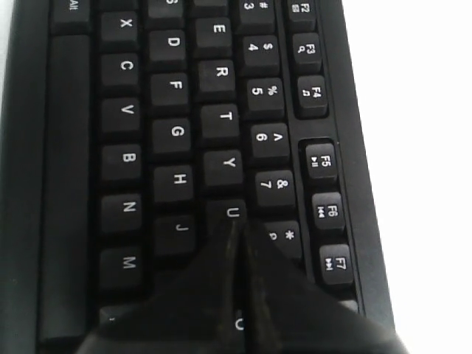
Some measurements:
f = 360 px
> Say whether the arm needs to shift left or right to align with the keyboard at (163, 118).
My answer: left.
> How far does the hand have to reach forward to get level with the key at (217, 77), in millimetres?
Close to 49 mm.
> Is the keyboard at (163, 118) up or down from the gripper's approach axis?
In the gripper frame, the vertical direction toward the keyboard at (163, 118) is up.
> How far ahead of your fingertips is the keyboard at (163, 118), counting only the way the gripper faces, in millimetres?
Roughly 40 mm ahead of the tips.
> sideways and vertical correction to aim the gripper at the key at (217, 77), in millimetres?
About 8 mm to the left and 54 mm up.
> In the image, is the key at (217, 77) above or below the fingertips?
The key at (217, 77) appears above the fingertips in the image.
